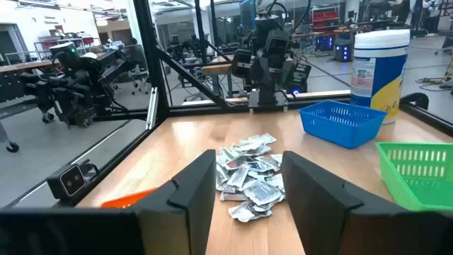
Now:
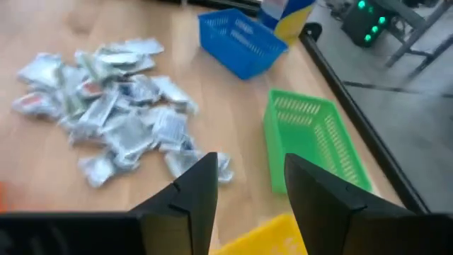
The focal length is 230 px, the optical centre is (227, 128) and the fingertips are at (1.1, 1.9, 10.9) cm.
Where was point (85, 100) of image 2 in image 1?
[228, 172]
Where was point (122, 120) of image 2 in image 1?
[254, 182]
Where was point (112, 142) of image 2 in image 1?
[250, 196]
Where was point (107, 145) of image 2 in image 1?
[247, 200]
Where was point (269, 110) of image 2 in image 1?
[385, 165]
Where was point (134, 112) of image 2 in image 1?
[262, 178]
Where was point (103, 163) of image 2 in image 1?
[245, 211]
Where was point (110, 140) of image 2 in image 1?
[247, 195]
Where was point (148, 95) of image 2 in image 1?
[270, 167]
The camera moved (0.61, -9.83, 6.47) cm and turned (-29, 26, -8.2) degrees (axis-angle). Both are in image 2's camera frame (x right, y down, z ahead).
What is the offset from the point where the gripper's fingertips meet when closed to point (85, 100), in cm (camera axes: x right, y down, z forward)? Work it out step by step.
In image 1: (228, 172)
Lens distortion: small
Without the rotation = (228, 172) rotated by (29, -26, 8.2) degrees = (114, 40)
Shift in y = 40 - 100 = -60 px
Pixels from centre = 40 - 128 = -88 px
Depth = (focal length × move down - pixels from centre × move ahead) / shift = (230 × (-9.83) - (-88) × 6.47) / (-60) = (-2260.9 - (-569.36)) / (-60) = -1691.54 / (-60) = 28.2 cm
Right of the camera = (x - centre x) × depth / focal length = (85 - 227) × 28.2 / 230 = -17.4 cm
Down from the camera = (y - centre y) × depth / focal length = (100 - 128) × 28.2 / 230 = -3.4 cm
Offset = (right, down, depth) - fingertips = (-17.4, -3.4, 28.2) - (1.1, 1.9, 10.9) = (-18.5, -5.3, 17.3) cm
Between the fingers? no
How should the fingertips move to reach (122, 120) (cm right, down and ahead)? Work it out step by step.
In image 1: (254, 182)
Lens distortion: small
Without the rotation = (254, 182) rotated by (29, -26, 8.2) degrees = (144, 56)
Shift in y = 56 - 120 = -64 px
Pixels from centre = 56 - 128 = -72 px
Depth = (focal length × move down - pixels from centre × move ahead) / shift = (230 × (-9.83) - (-72) × 6.47) / (-64) = (-2260.9 - (-465.84)) / (-64) = -1795.06 / (-64) = 28.0 cm
Right of the camera = (x - centre x) × depth / focal length = (122 - 227) × 28.0 / 230 = -12.8 cm
Down from the camera = (y - centre y) × depth / focal length = (120 - 128) × 28.0 / 230 = -1.0 cm
Offset = (right, down, depth) - fingertips = (-12.8, -1.0, 28.0) - (1.1, 1.9, 10.9) = (-13.9, -2.9, 17.1) cm
Between the fingers? no
